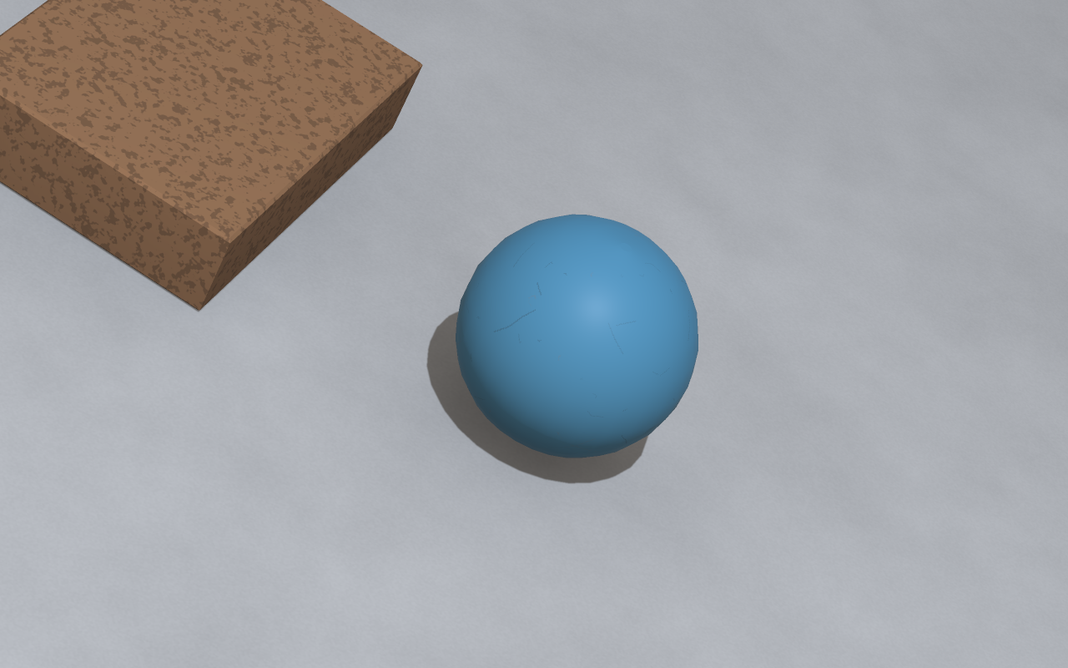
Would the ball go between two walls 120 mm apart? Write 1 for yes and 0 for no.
1

